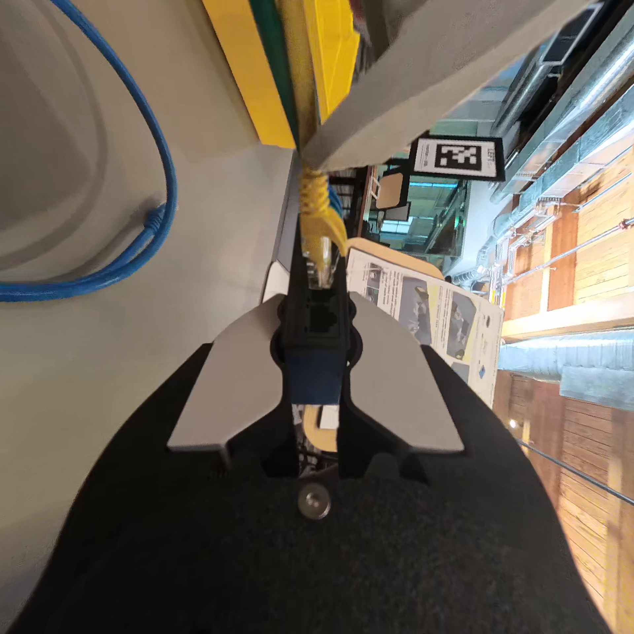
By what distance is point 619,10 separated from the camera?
299.7 cm

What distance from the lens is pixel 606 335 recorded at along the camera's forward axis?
80.13 inches

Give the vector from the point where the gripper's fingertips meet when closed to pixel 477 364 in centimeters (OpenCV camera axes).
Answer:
(33.3, 10.7, 40.6)

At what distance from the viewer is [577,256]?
11.760 feet

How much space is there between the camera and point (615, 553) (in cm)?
214.7

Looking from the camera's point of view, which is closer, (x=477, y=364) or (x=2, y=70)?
(x=2, y=70)

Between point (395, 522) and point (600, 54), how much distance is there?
4.770 meters

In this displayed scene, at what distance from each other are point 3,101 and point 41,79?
25 mm

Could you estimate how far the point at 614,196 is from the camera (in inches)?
123.75

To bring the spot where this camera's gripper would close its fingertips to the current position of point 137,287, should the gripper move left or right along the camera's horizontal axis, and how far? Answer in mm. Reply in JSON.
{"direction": "left", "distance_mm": 139}

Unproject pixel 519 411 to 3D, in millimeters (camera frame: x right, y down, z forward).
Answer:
(3268, 1526, 4291)

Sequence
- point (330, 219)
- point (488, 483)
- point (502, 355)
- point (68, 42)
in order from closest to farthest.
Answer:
point (488, 483), point (330, 219), point (68, 42), point (502, 355)

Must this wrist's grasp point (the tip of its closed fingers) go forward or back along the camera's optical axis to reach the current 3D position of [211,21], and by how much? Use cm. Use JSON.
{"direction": "forward", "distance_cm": 9.2}

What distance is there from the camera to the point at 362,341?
95mm

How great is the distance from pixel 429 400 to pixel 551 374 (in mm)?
3317

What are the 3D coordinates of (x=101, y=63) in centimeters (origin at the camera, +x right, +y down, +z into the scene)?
(-12.9, -15.2, 15.9)

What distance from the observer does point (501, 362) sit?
11.228ft

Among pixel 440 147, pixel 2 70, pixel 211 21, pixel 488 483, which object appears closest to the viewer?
pixel 488 483

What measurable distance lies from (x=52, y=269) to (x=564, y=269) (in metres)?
4.970

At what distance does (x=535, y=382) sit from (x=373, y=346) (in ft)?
14.827

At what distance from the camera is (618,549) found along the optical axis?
213.1 centimetres

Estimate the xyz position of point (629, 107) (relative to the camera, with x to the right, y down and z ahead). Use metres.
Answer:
(2.798, -1.873, 2.381)

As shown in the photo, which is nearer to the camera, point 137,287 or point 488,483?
point 488,483

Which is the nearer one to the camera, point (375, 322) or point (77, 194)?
point (375, 322)

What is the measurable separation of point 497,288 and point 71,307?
578.0 centimetres

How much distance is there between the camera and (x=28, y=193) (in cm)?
13.6

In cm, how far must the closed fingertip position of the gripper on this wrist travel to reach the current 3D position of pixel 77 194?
15.5
